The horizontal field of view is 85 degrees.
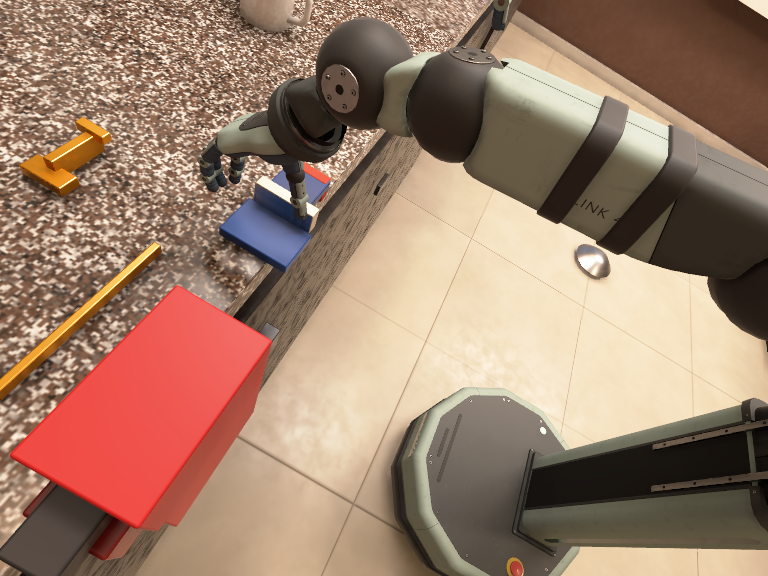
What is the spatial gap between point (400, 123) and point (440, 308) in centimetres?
140.4

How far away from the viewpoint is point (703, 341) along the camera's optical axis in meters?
2.076

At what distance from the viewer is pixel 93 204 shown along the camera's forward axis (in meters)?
0.462

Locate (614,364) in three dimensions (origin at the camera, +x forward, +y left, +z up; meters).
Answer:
(1.807, -0.993, -0.330)

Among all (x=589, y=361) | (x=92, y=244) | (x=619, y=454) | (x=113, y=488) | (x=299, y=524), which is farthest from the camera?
(x=589, y=361)

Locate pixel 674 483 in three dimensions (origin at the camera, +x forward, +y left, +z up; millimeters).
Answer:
(732, -507, -341)

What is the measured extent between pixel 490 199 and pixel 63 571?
6.848ft

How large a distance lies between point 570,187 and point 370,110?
136 millimetres

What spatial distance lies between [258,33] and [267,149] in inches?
19.26

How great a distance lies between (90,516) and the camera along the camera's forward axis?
0.210m

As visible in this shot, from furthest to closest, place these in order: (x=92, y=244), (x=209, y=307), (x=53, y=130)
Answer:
1. (x=53, y=130)
2. (x=92, y=244)
3. (x=209, y=307)

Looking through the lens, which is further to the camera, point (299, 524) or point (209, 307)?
point (299, 524)

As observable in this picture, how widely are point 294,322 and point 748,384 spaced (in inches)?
88.73

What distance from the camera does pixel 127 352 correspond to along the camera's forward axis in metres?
0.233

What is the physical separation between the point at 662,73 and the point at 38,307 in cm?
391.7

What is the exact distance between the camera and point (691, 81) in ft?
9.976

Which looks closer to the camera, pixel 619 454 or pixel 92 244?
pixel 92 244

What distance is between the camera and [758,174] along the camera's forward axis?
23.3 cm

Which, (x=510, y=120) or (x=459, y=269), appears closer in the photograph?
(x=510, y=120)

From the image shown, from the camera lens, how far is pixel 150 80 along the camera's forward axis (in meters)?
0.577

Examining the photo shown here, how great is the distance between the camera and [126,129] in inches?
20.66

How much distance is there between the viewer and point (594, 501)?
88.1 cm

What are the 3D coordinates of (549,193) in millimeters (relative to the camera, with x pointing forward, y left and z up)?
(251, -99, 56)
